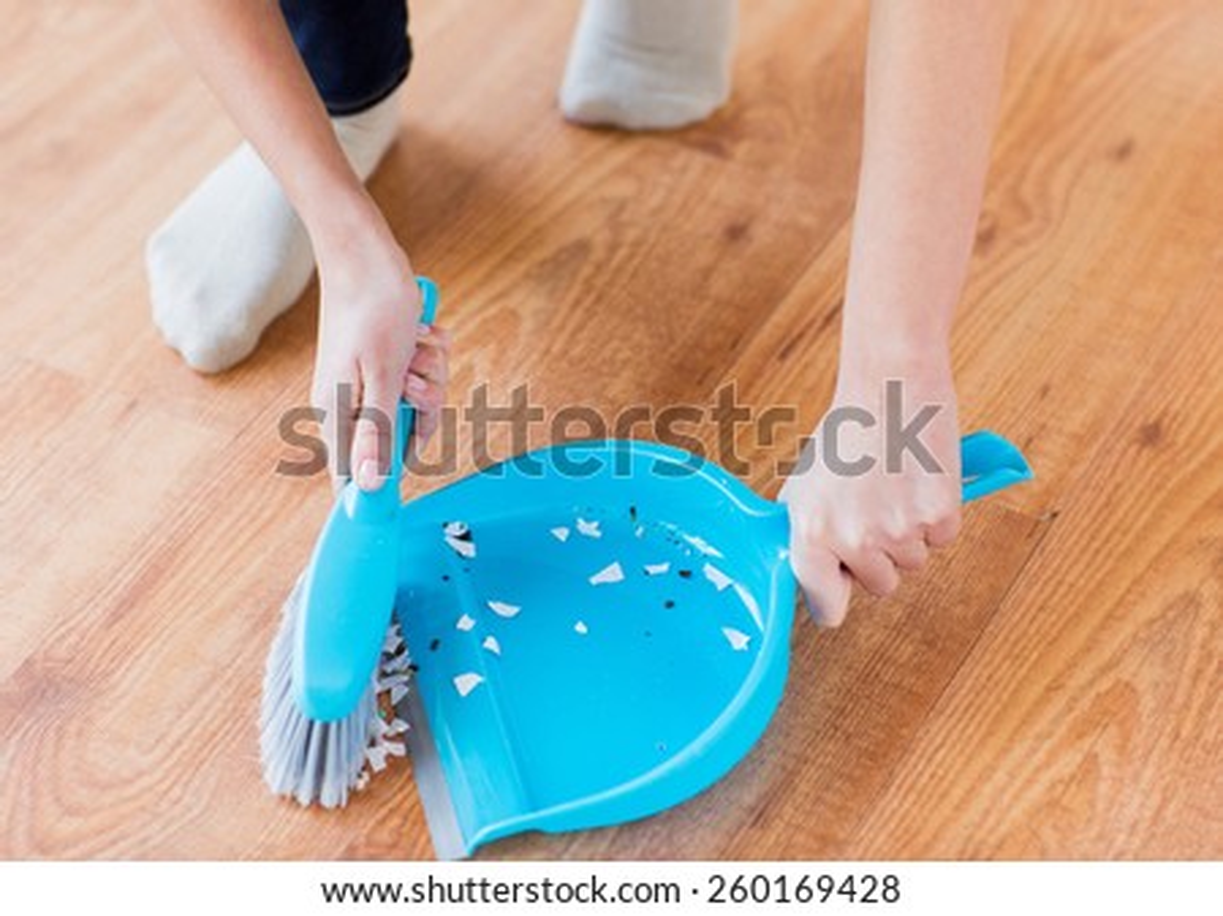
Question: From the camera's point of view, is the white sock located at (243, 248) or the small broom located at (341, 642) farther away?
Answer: the white sock

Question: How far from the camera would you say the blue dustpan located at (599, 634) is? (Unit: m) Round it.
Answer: 1.32 m

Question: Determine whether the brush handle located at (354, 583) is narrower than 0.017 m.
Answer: no

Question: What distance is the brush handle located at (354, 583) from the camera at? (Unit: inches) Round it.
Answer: 50 in

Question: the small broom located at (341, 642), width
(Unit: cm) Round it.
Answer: 6 cm

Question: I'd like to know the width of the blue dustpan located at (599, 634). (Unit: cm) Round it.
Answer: 19 cm

